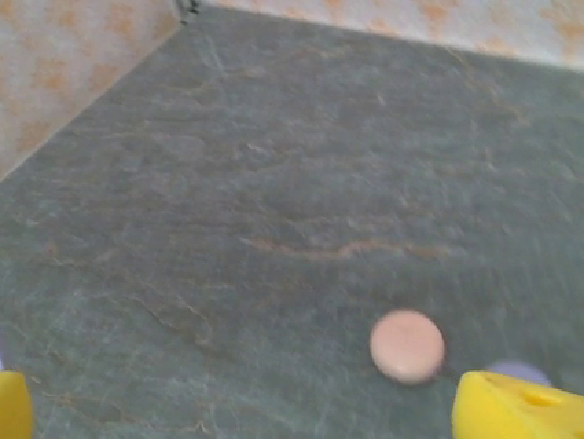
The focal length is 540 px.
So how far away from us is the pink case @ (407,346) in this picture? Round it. Approx. 15in.
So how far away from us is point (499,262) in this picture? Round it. Approx. 17in.
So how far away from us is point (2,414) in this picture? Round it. Approx. 3in.
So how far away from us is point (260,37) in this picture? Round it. Approx. 28in.
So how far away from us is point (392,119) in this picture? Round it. Approx. 22in.
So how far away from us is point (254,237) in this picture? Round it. Approx. 19in.
